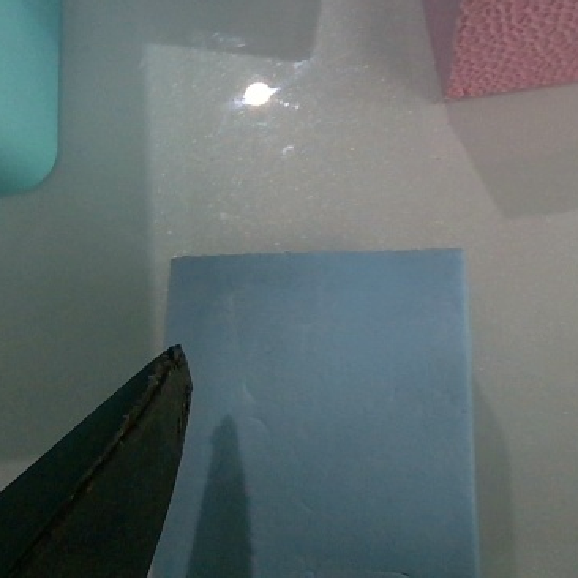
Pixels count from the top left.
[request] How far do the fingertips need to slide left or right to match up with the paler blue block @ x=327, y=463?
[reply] Left 1.7 cm.
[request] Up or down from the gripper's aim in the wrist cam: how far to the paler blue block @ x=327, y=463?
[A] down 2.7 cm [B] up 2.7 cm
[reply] [A] down 2.7 cm
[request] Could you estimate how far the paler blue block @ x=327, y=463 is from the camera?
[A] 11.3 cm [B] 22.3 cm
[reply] [A] 11.3 cm
